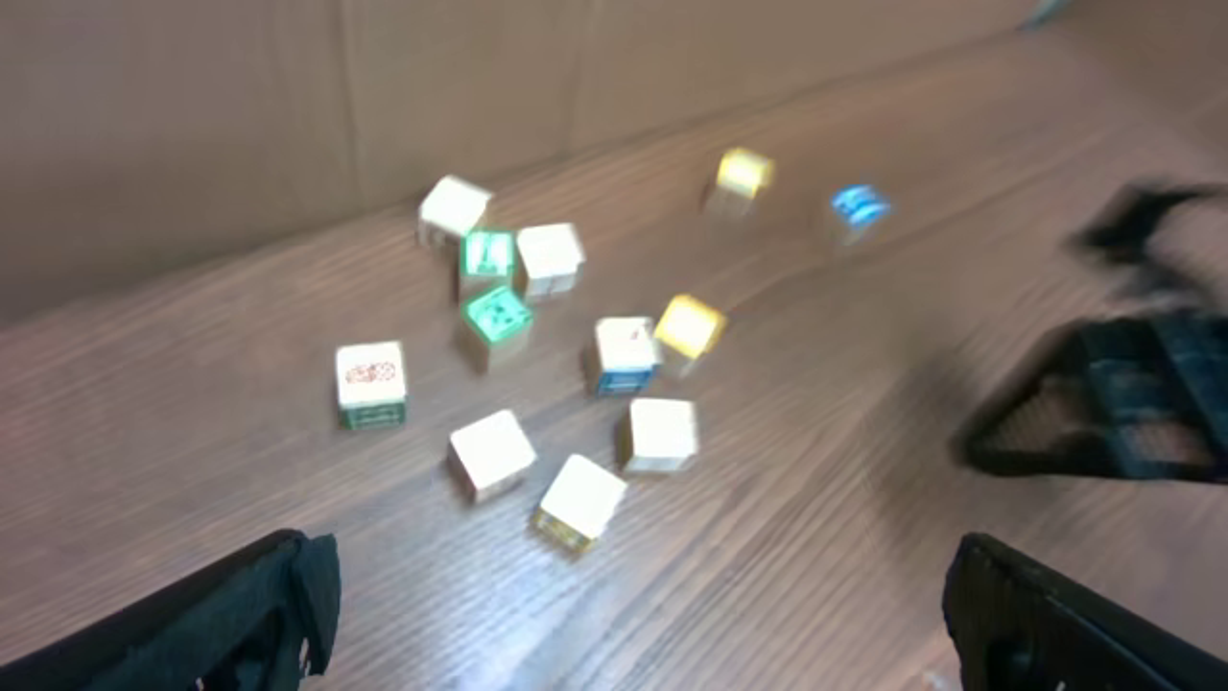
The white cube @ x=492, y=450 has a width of 35mm.
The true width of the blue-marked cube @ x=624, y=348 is 37mm.
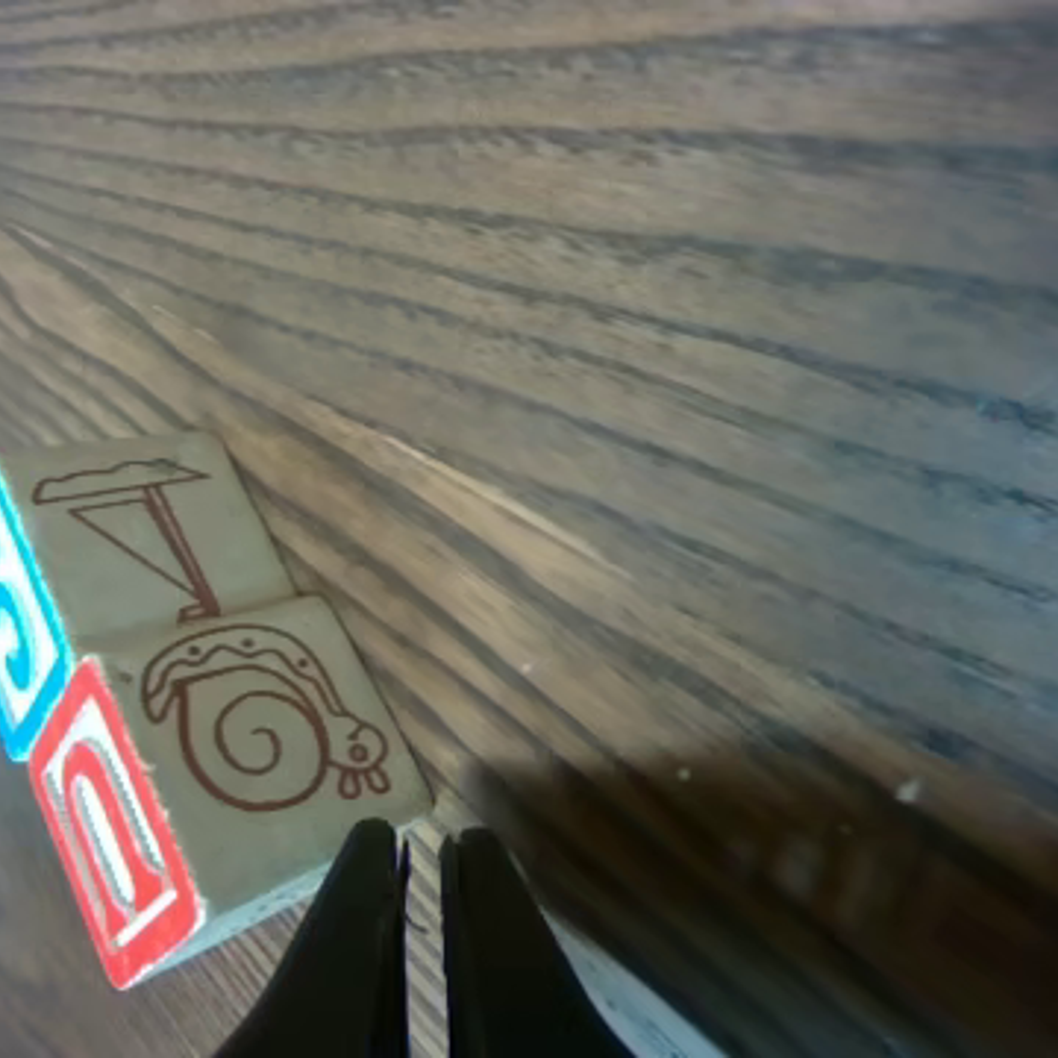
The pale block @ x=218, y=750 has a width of 42mm.
